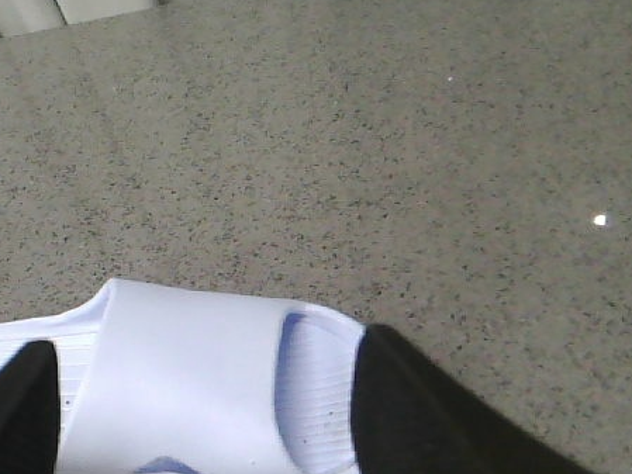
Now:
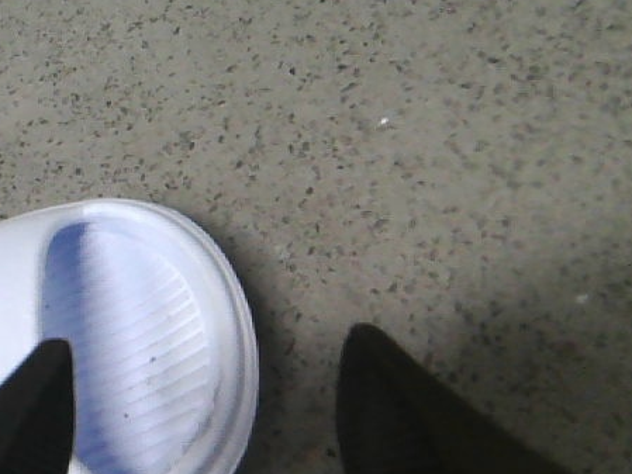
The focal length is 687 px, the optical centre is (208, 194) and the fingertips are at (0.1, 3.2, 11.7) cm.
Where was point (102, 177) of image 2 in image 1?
[308, 294]
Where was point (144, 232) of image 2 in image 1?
[344, 332]
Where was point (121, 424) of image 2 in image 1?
[302, 446]
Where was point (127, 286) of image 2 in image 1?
[323, 363]
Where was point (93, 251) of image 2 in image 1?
[302, 335]
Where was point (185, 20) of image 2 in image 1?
[392, 210]
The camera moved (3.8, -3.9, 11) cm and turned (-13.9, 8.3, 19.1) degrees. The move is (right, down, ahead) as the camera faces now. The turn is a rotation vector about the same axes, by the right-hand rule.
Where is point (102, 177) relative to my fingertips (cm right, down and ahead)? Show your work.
In image 1: (308, 294)
Lens distortion: small
Without the rotation = (308, 294) rotated by (13.9, -8.3, -19.1) degrees = (208, 108)
Disparity in x = 208 - 102 = 106 px
Pixels from centre = 208 - 208 = 0 px
Depth = (focal length * move right - pixels from centre * move ahead) / disparity = (687 * 3.8 - 0 * 11) / 106 = (2610.6 - 0) / 106 = 2610.6 / 106 = 24.6 cm
Right of the camera = (x - centre x) * depth / focal length = (102 - 208) * 24.6 / 687 = -3.8 cm
Down from the camera = (y - centre y) * depth / focal length = (177 - 194) * 24.6 / 687 = -0.6 cm
Offset = (right, down, depth) - fingertips = (-3.8, -0.6, 24.6) - (0.1, 3.2, 11.7) = (-3.9, -3.8, 12.9) cm
Is that point where the fingertips would close? no
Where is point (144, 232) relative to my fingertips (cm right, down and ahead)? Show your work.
In image 1: (344, 332)
Lens distortion: small
Without the rotation = (344, 332) rotated by (13.9, -8.3, -19.1) degrees = (252, 131)
Disparity in x = 252 - 144 = 108 px
Pixels from centre = 252 - 208 = 44 px
Depth = (focal length * move right - pixels from centre * move ahead) / disparity = (687 * 3.8 - 44 * 11) / 108 = (2610.6 - 484) / 108 = 2126.6 / 108 = 19.7 cm
Right of the camera = (x - centre x) * depth / focal length = (144 - 208) * 19.7 / 687 = -1.8 cm
Down from the camera = (y - centre y) * depth / focal length = (232 - 194) * 19.7 / 687 = 1.1 cm
Offset = (right, down, depth) - fingertips = (-1.8, 1.1, 19.7) - (0.1, 3.2, 11.7) = (-1.9, -2.1, 8.0) cm
Is that point where the fingertips would close? no
